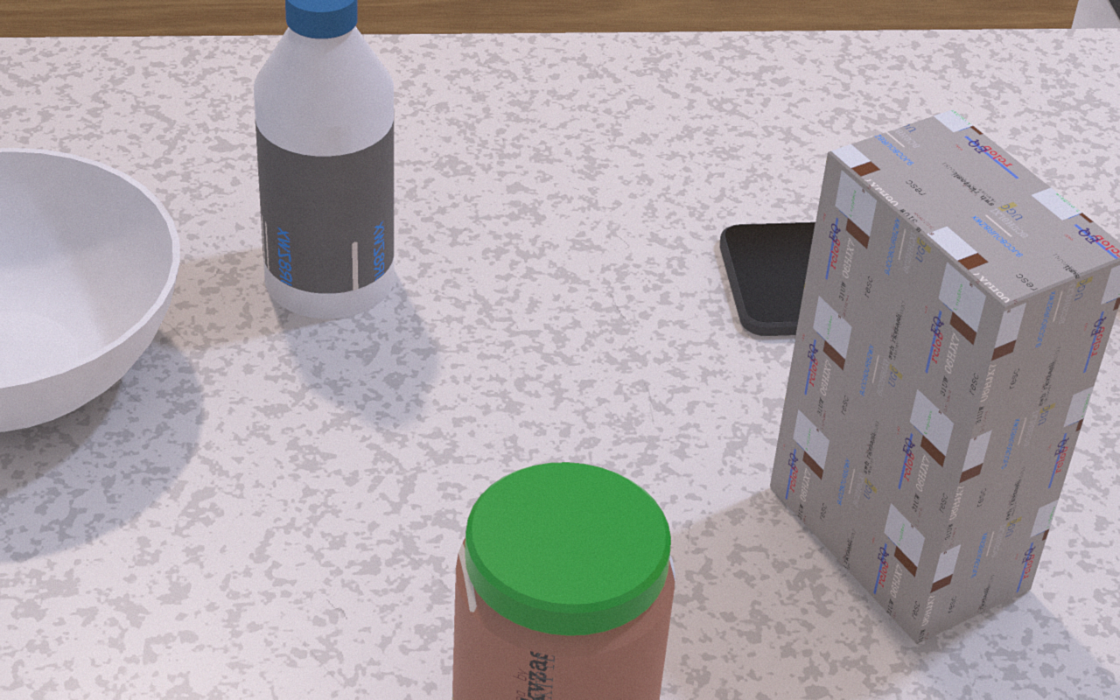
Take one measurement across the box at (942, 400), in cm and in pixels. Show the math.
True size ~ 19.6 cm
Opposite edges: (903, 629), (989, 138)
Apparent size = sqrt((989 - 903)**2 + (629 - 138)**2) = 498 px
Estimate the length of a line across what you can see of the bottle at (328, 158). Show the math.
True size ~ 5.9 cm
Opposite edges: (257, 159), (392, 158)
Apparent size = sqrt((392 - 257)**2 + (159 - 158)**2) = 135 px
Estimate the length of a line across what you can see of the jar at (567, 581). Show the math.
True size ~ 7.3 cm
Opposite edges: (455, 581), (674, 581)
Apparent size = 674 - 455 = 219 px
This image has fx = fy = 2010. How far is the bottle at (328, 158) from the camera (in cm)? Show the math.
Depth = focal length * true size / apparent size = 2010 * 5.9 / 135 = 87.8 cm
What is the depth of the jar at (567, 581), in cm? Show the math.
Depth = focal length * true size / apparent size = 2010 * 7.3 / 219 = 67.0 cm
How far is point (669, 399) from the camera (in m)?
0.89
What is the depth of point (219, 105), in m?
1.04
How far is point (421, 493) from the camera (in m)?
0.84
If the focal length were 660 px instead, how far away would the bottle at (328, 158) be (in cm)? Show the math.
Depth = focal length * true size / apparent size = 660 * 5.9 / 135 = 28.8 cm
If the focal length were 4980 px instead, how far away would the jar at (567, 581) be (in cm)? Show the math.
Depth = focal length * true size / apparent size = 4980 * 7.3 / 219 = 166.0 cm
